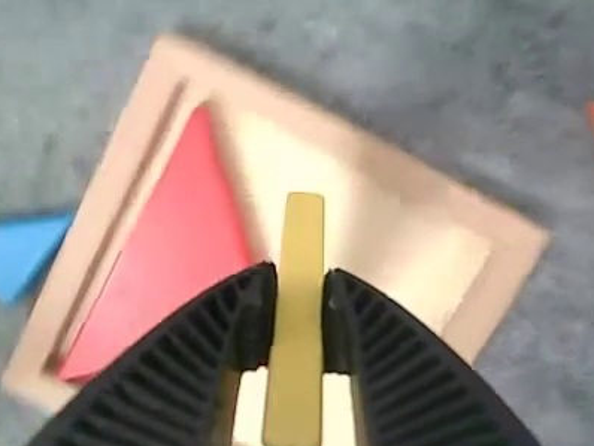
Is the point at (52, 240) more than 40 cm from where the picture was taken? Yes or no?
no
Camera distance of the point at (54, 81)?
19.9 cm
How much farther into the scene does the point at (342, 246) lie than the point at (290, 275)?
6.9 cm
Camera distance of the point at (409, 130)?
19.4 cm
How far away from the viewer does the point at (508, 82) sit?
18.8 cm
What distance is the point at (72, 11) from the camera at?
19.3 cm
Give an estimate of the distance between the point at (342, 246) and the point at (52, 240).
8.4 cm
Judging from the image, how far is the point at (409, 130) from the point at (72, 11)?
10.2 cm
